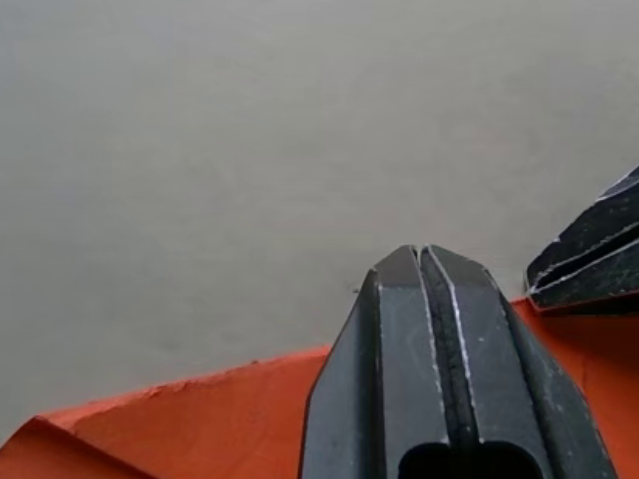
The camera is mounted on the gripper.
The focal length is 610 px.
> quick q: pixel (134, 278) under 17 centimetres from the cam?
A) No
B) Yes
B) Yes
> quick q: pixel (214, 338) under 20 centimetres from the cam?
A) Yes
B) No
A) Yes
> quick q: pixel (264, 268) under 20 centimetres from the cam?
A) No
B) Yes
B) Yes
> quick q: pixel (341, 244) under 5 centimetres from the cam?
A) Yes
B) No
B) No
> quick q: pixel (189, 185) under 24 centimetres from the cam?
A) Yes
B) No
A) Yes
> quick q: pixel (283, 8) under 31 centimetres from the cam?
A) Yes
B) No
A) Yes
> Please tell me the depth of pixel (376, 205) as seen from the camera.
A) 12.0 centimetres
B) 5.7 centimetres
A) 12.0 centimetres
